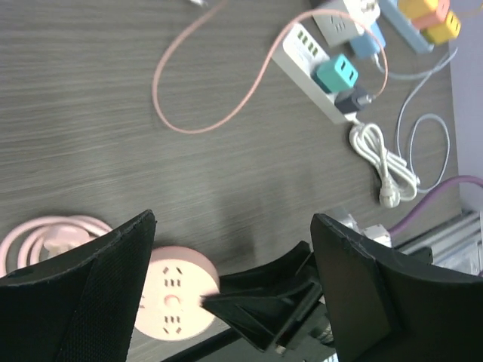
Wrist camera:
Query: Robot gripper fingers open to 63 millimetres: is the plug at <336, 75> narrow enough to fit between them?
Result: Yes
Query: Give the horizontal direction the plug at <336, 75> has to move in to be centred in the image.
Result: Left
